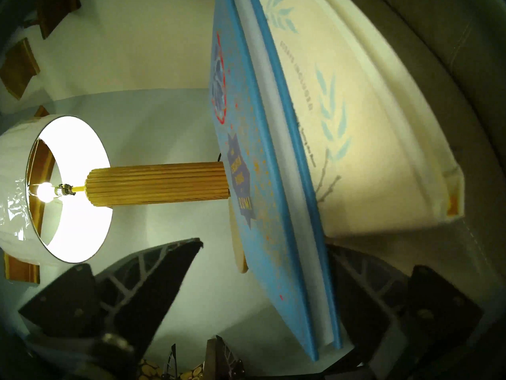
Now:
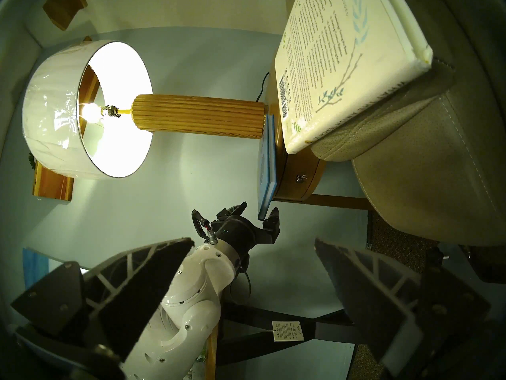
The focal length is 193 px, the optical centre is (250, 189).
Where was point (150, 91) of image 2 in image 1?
[106, 164]
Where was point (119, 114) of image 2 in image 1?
[74, 192]
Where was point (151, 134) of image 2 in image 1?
[110, 210]
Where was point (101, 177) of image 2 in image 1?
[62, 264]
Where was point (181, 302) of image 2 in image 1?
out of view
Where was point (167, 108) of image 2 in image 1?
[123, 182]
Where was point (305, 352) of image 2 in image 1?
out of view
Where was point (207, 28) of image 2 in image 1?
[161, 90]
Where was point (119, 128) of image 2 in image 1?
[78, 203]
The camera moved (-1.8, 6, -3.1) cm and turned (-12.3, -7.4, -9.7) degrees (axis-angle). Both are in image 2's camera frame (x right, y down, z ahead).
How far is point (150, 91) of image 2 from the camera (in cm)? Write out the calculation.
Match in image 1: (106, 164)
Lens distortion: too large to triangulate
Estimated depth: about 74.5 cm
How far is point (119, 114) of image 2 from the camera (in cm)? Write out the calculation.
Match in image 1: (74, 192)
Lens distortion: too large to triangulate
Estimated depth: about 61.8 cm
